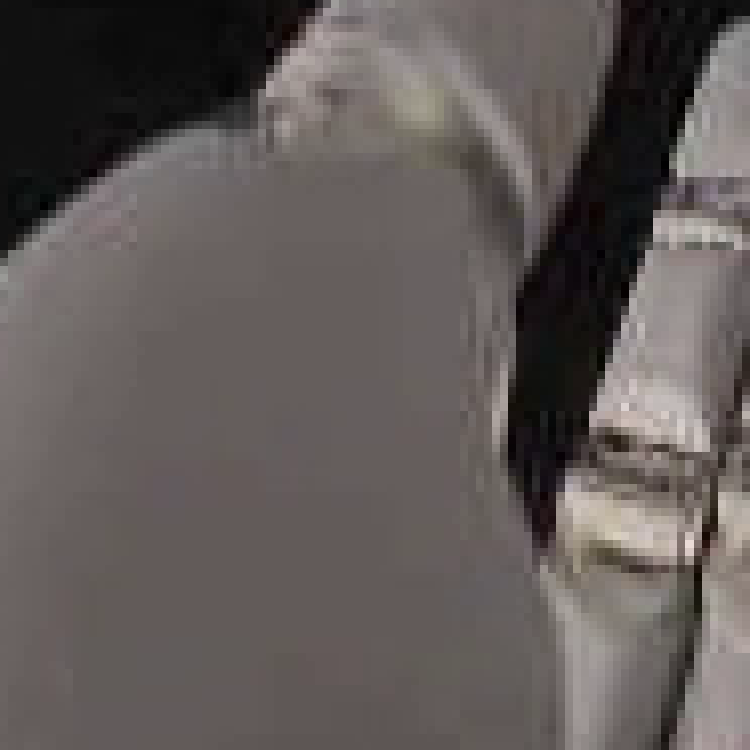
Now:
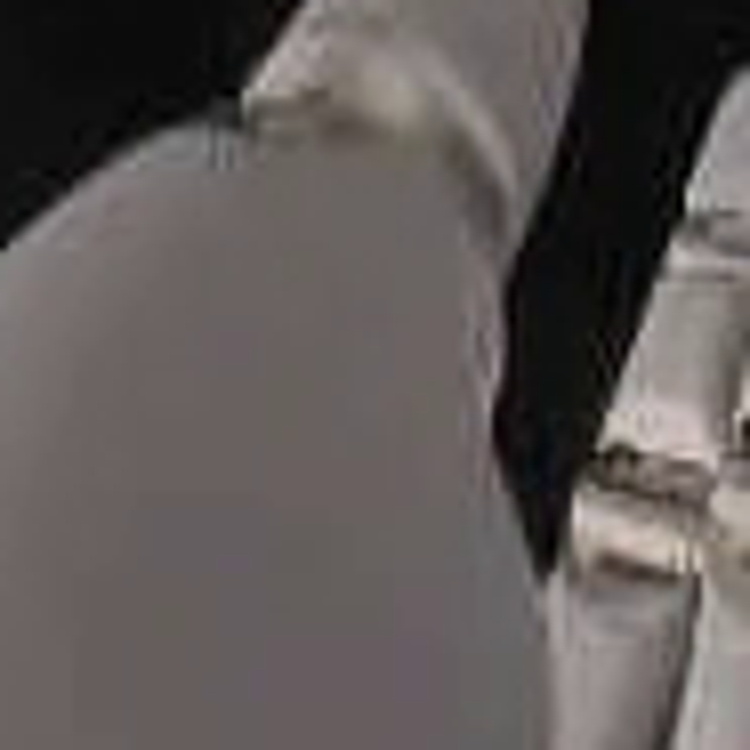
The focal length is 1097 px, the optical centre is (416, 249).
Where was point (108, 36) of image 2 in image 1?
out of view
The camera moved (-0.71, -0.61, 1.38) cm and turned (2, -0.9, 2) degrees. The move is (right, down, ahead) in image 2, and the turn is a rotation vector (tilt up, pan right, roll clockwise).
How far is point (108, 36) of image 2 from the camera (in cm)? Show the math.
Match in image 1: out of view, so can't triangulate
Depth: about 75.1 cm
